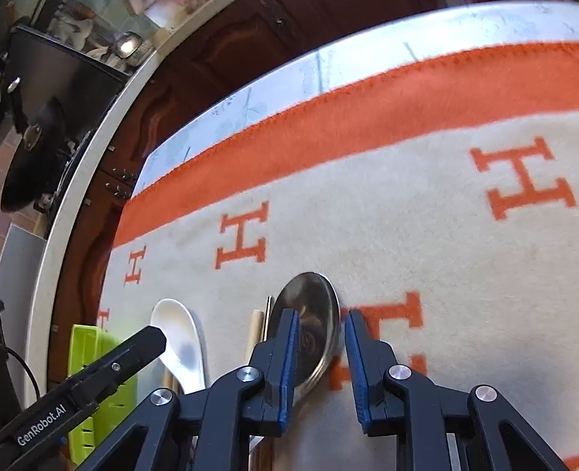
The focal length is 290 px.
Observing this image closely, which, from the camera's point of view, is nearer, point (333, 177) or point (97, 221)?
point (333, 177)

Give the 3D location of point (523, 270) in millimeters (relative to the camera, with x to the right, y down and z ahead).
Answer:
(89, 12, 82)

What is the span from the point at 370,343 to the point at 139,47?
103.5 centimetres

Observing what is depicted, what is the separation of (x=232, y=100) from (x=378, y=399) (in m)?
0.32

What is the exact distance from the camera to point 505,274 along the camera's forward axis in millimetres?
86

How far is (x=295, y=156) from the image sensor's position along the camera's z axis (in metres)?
0.18

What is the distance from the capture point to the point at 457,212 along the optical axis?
0.354 ft

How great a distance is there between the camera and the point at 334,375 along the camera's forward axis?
110 millimetres

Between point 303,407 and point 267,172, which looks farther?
point 267,172

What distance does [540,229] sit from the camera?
0.08 metres

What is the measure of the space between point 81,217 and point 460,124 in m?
0.57

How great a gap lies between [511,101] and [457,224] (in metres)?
0.09

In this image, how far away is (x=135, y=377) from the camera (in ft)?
0.64

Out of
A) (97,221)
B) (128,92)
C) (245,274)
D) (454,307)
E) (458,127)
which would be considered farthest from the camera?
(128,92)

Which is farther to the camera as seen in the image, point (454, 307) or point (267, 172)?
point (267, 172)

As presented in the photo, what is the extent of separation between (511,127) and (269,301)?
156 millimetres

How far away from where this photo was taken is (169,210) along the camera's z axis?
0.26 meters

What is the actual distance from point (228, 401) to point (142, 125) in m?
0.70

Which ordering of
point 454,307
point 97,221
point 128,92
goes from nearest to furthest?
point 454,307, point 97,221, point 128,92

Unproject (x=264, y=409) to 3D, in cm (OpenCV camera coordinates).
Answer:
(-0.8, 4.8, 6.8)

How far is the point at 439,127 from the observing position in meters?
0.13

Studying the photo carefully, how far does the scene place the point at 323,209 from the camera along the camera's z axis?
15.1 centimetres

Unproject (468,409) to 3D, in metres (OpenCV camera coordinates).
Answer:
(0.049, 0.048, 0.057)
